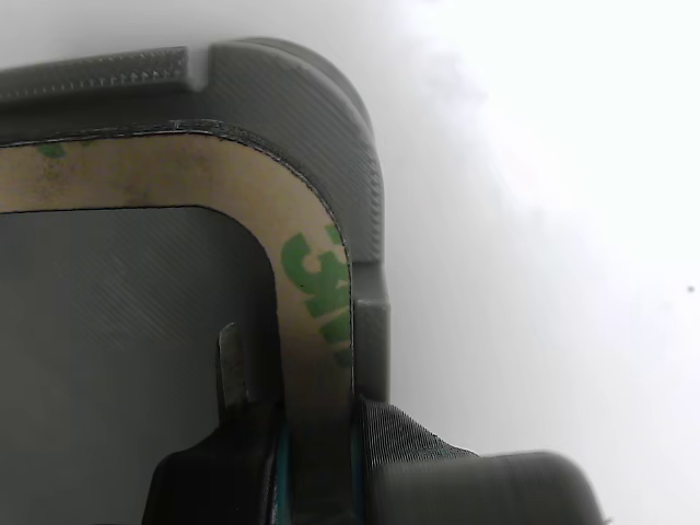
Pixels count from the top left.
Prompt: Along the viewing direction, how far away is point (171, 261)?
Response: Its depth is about 14.7 cm.

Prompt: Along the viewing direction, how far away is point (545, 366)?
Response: Its depth is about 21.6 cm.

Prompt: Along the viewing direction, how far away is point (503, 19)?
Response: Its depth is about 18.4 cm.

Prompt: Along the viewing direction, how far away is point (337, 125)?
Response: Its depth is about 14.0 cm.

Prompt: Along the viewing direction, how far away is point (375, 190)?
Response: Its depth is about 14.5 cm.

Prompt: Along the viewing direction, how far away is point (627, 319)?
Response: Its depth is about 21.2 cm.

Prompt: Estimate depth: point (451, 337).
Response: About 21.2 cm from the camera.

